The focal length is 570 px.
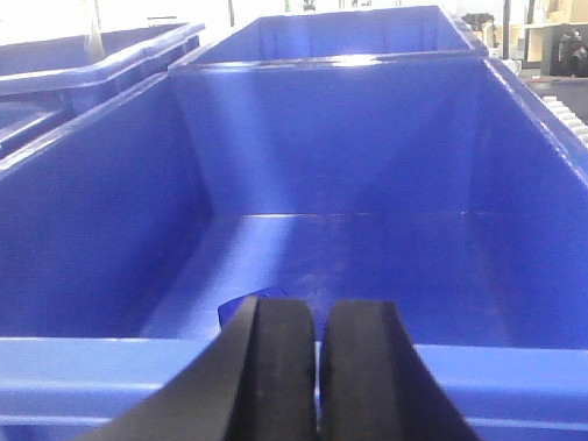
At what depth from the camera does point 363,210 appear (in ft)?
2.068

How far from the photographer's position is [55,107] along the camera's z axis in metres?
0.512

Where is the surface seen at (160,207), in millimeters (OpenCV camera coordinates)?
(-129, -12, 558)

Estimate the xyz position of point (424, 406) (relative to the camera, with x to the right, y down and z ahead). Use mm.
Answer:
(19, 27, 84)

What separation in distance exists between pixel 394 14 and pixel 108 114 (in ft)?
1.961

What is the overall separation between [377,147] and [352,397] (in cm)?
53.1

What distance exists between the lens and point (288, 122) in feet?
1.990

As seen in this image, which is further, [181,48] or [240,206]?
[181,48]

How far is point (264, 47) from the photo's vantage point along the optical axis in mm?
943

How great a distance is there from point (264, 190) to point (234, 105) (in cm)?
9.9

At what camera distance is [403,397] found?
0.280ft

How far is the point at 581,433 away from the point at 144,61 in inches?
20.72

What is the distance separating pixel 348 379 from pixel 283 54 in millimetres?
915

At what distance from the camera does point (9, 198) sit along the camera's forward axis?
0.352 metres

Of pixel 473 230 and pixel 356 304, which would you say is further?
pixel 473 230

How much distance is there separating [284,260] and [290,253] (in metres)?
0.014

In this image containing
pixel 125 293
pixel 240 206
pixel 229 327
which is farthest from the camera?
pixel 240 206

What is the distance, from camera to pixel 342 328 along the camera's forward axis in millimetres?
105

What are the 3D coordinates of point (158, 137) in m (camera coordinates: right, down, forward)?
(-0.132, -0.081, 0.565)

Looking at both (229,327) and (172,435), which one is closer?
(172,435)

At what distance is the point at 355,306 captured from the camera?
0.374ft

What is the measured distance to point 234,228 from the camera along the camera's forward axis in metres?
0.631

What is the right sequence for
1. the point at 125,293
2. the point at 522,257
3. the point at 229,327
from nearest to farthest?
the point at 229,327, the point at 522,257, the point at 125,293
